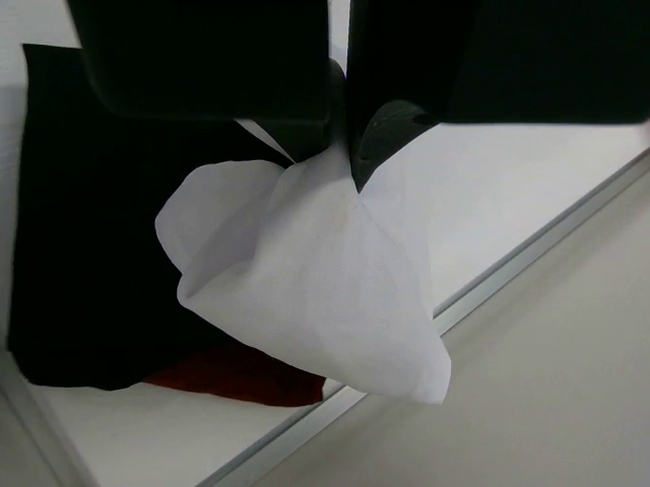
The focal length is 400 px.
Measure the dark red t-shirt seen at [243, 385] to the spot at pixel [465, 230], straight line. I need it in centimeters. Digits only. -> 29.4
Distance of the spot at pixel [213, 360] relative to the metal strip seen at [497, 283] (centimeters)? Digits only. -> 34.2
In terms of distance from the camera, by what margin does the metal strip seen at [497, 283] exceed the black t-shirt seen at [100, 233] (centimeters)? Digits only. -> 24.7
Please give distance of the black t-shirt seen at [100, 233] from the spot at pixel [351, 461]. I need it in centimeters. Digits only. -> 24.6
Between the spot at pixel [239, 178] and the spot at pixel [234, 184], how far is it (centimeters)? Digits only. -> 0.4
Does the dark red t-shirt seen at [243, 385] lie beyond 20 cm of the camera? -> yes
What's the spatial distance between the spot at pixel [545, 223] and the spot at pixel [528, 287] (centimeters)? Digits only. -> 11.0
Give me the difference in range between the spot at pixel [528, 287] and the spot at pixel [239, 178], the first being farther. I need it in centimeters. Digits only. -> 27.8
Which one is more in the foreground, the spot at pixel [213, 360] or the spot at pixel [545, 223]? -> spot at pixel [213, 360]
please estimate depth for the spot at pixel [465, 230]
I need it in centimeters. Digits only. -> 43.8
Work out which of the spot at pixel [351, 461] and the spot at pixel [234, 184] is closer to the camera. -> spot at pixel [234, 184]
